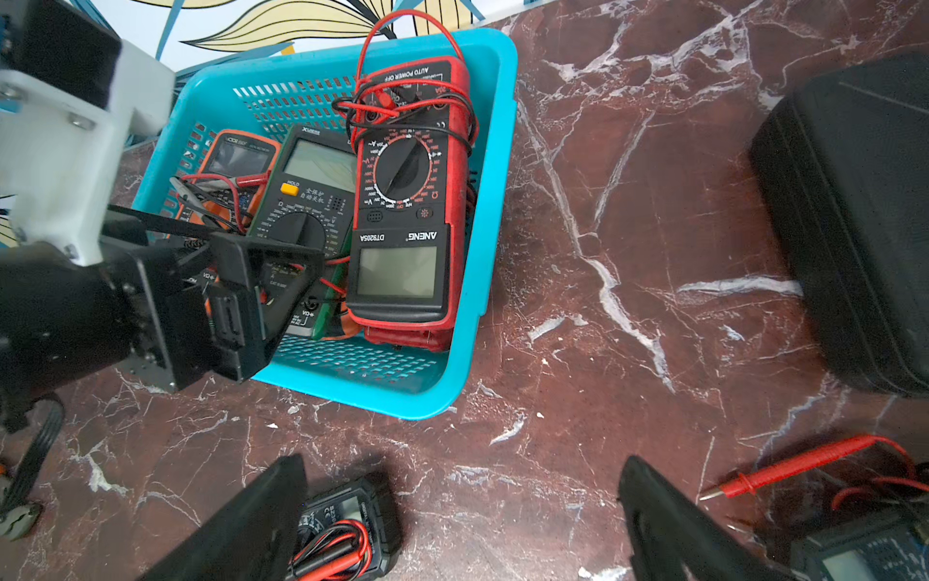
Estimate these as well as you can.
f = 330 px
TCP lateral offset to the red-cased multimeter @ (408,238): 3.6 cm left
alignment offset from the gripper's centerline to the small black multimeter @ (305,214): 12.6 cm left; 1.8 cm up
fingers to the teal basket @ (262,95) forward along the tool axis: 32.0 cm
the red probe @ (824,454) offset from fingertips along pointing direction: 7.7 cm
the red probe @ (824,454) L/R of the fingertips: right
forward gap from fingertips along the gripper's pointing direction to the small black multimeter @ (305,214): 19.9 cm
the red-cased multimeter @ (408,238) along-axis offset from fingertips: 15.7 cm
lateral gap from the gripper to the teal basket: 20.4 cm left
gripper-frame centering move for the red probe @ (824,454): 22.7 cm right; 9.0 cm down
